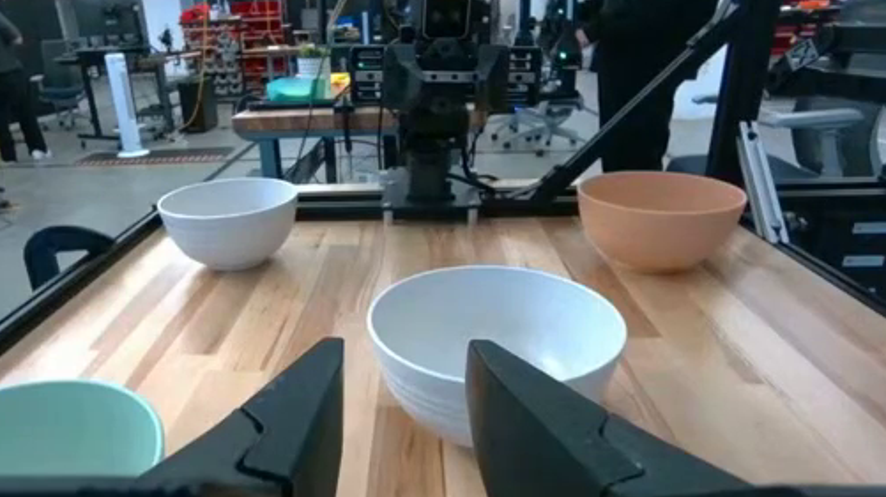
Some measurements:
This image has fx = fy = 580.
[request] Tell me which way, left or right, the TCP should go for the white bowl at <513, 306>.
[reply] right
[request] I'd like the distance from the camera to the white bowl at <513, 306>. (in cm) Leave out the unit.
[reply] 42.2
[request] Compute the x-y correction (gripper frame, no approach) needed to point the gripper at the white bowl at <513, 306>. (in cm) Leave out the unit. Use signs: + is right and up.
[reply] [10.0, -11.5]
